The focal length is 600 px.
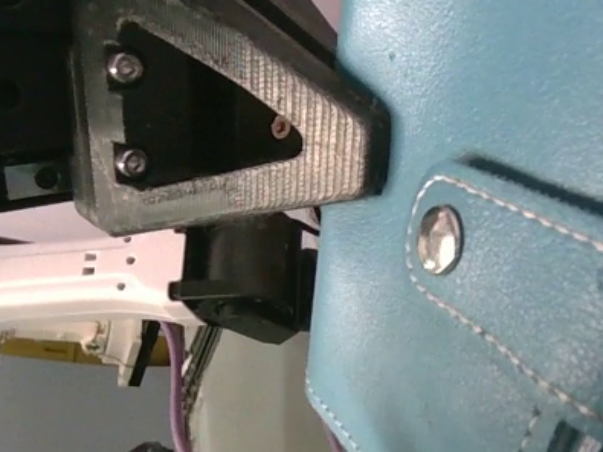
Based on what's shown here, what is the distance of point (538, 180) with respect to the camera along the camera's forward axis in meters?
0.070

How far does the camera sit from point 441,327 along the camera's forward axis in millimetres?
87

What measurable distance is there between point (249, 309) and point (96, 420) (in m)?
3.463

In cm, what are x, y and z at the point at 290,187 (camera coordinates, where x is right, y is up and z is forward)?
(-0.2, 0.7, 11.6)

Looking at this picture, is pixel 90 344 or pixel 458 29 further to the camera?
pixel 90 344

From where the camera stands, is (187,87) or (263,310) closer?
(187,87)

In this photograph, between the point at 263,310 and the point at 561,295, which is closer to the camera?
the point at 561,295

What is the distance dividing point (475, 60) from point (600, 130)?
0.90 inches

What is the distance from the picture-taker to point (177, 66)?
0.139m

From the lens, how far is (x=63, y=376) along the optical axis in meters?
3.711

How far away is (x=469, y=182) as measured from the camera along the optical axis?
0.247 feet

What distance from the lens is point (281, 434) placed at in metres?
0.590

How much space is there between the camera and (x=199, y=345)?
993 millimetres

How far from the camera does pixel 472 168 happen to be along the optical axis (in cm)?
7.7

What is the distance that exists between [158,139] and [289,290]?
268mm

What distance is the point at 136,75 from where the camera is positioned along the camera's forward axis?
0.135m

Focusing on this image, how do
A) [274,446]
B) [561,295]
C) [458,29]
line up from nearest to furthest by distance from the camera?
1. [561,295]
2. [458,29]
3. [274,446]

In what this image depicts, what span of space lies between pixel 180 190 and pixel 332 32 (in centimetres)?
4.7

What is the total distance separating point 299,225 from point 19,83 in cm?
29.4

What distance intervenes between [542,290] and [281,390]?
0.578 meters

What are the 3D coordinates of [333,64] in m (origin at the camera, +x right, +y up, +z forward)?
(0.006, 0.031, 0.117)

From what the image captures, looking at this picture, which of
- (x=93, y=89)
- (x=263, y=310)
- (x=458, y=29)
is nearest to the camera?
(x=458, y=29)

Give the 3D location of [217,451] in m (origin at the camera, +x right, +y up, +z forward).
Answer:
(-0.109, -0.295, 0.773)
